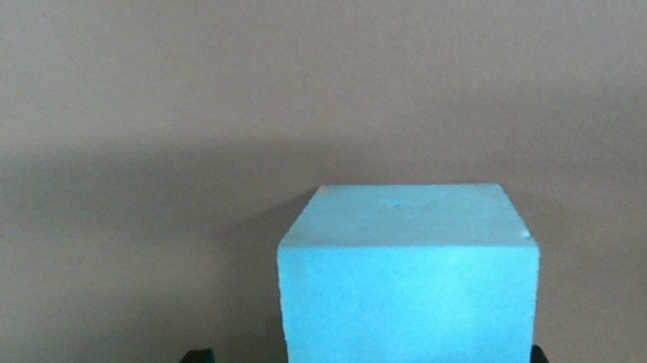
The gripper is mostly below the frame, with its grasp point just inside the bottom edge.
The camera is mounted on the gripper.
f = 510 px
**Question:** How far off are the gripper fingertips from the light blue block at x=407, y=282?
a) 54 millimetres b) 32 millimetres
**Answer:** a

